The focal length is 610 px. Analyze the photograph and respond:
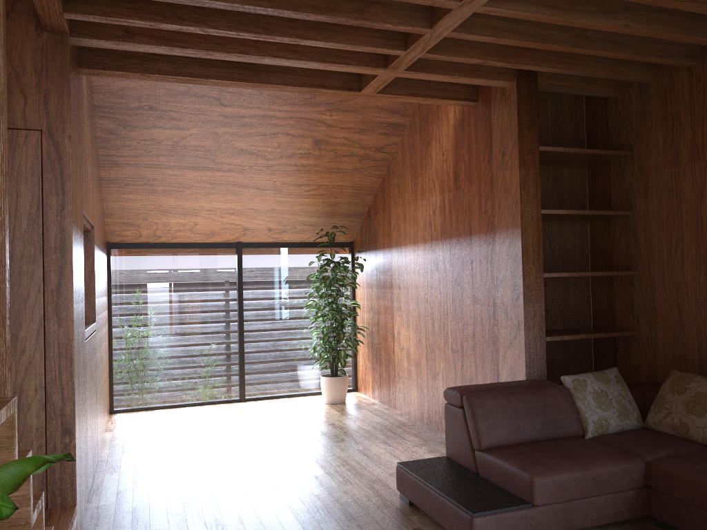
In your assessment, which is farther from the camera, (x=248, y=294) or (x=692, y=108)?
(x=248, y=294)

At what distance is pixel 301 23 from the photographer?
290 centimetres

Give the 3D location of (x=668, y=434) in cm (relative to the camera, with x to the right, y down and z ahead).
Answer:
(156, 85, 313)

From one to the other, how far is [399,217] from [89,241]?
2.45 meters

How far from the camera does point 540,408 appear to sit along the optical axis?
3.14m

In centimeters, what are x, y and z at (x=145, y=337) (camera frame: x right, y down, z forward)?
(-203, 64, 569)

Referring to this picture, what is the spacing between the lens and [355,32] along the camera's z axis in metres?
3.00

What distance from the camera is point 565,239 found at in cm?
419

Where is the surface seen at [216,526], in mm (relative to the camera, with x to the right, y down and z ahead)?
(-693, 1219, 2886)

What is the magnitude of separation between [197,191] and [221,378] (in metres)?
1.85

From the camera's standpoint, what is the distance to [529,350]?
3.57 m

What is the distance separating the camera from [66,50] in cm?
277

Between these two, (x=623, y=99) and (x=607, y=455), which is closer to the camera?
(x=607, y=455)

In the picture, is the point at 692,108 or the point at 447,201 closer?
the point at 692,108

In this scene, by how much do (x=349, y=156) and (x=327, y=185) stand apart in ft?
1.28

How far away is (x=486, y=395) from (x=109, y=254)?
3.91 metres

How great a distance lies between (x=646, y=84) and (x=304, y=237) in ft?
11.3

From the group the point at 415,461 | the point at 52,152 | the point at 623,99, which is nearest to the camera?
the point at 52,152

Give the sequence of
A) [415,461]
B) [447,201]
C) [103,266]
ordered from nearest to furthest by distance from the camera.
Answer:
[415,461] → [447,201] → [103,266]

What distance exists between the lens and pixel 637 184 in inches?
151

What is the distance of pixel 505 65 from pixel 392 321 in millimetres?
2681

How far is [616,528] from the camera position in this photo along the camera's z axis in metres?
2.75

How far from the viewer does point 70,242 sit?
275cm
